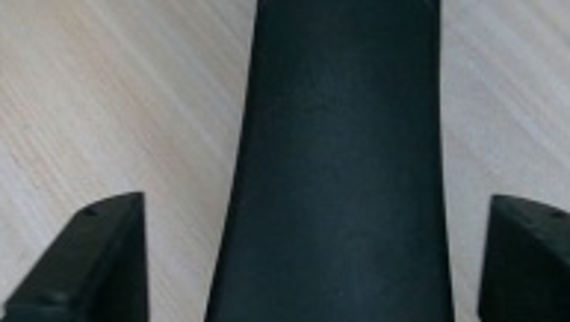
Relative to the camera, the spot at 51,320 sits at a depth of 7 centimetres.
The camera's distance to the spot at 87,1 comes out to 21 centimetres.
The spot at 45,220 sits 19 centimetres from the camera.
A straight line from the spot at 87,1 to the spot at 237,4 would be 5 centimetres long.
